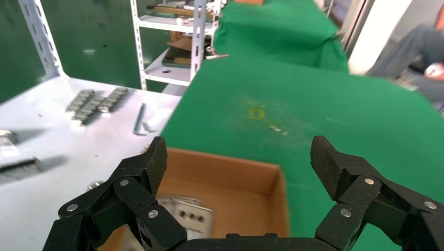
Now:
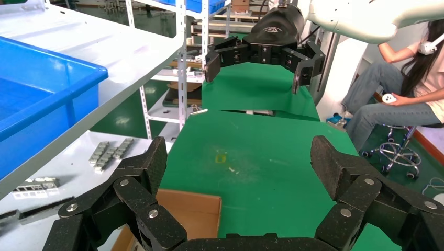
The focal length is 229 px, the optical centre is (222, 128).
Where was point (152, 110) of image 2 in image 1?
[149, 69]
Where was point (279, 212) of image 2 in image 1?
hidden
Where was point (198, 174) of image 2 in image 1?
[228, 132]
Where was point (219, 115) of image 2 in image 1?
[244, 62]
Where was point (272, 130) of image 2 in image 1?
[319, 83]
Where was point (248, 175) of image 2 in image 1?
[302, 137]
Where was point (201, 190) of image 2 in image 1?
[236, 155]
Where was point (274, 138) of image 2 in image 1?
[324, 93]
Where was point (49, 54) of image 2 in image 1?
out of view
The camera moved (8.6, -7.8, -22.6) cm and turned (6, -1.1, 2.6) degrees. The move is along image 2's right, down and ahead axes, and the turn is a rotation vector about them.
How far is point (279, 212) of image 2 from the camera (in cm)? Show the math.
In image 1: hidden, so can't triangulate
Depth: about 54.9 cm
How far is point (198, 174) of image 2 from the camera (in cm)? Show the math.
In image 1: (228, 132)
Lens distortion: small
Corrected for the turn = (228, 132) rotated by (-6, 1.1, -2.6) degrees = (233, 156)
Parallax in x = 233 - 198 = 35 px
Pixels from centre = 233 - 222 = 11 px
Depth = (focal length * move right - pixels from centre * move ahead) / parallax = (229 * 8.6 - 11 * (-22.6)) / 35 = (1969.4 - (-248.6)) / 35 = 2218 / 35 = 63.4 cm
